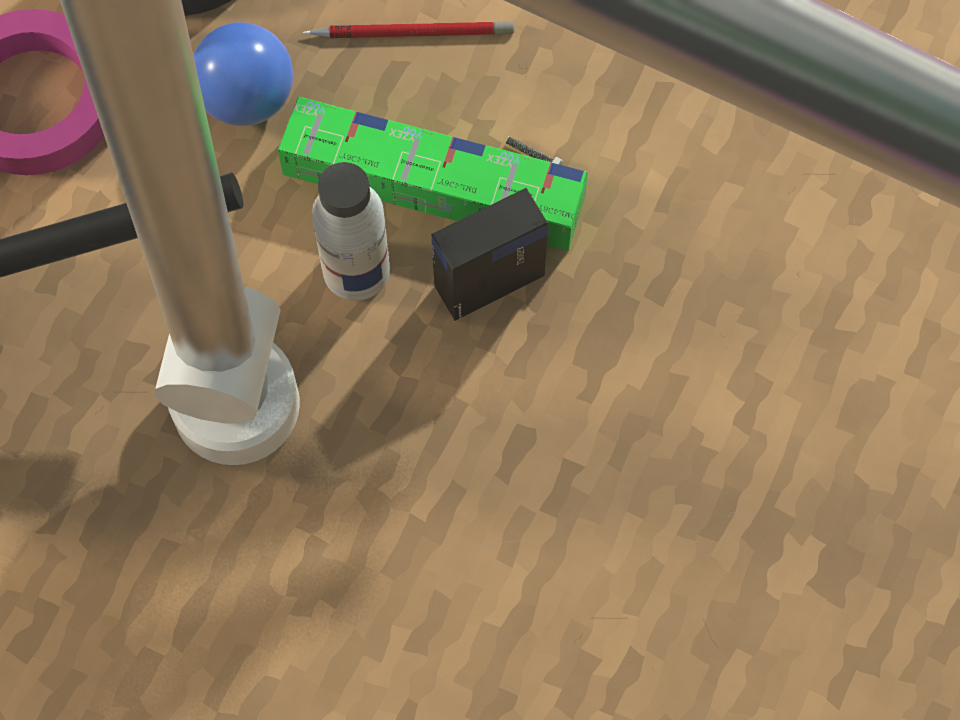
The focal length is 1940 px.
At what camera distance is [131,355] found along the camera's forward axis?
1.229 metres

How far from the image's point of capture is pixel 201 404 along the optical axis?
3.672 ft

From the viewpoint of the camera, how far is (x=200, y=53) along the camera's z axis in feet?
4.078

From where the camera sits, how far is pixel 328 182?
113.7 centimetres

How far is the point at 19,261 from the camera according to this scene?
114.8 cm

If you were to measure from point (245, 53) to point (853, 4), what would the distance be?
0.415 m

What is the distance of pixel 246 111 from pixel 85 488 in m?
0.260

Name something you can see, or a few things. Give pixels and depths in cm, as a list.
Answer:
- bolt (531, 151): 127.3 cm
- box (490, 253): 116.9 cm

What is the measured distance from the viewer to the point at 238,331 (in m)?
1.063

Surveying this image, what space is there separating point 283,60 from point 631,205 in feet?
0.799

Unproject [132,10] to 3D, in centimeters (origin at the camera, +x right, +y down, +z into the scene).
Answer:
(-13.2, -13.2, 73.6)

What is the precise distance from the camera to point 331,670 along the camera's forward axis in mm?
1156

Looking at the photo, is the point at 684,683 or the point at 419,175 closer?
the point at 684,683

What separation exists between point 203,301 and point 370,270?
221 millimetres

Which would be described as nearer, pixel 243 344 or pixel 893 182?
pixel 243 344

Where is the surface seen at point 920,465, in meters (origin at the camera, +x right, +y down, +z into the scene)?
(0.272, 0.065, 1.202)

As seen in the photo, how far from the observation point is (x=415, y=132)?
1.246m

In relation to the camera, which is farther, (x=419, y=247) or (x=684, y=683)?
(x=419, y=247)
